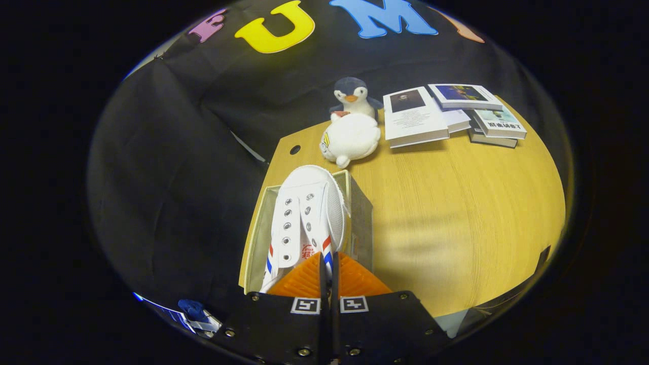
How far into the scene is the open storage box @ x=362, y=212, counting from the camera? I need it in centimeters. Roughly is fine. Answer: Roughly 30 centimeters.
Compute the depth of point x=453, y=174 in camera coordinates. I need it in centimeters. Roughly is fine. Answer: Roughly 32 centimeters.
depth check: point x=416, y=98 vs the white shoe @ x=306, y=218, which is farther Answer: Point x=416, y=98.
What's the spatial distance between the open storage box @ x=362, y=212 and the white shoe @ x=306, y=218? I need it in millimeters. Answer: Roughly 166 millimeters.
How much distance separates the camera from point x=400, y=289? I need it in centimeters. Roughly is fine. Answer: Roughly 26 centimeters.
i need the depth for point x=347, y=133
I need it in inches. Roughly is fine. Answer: Roughly 17 inches.
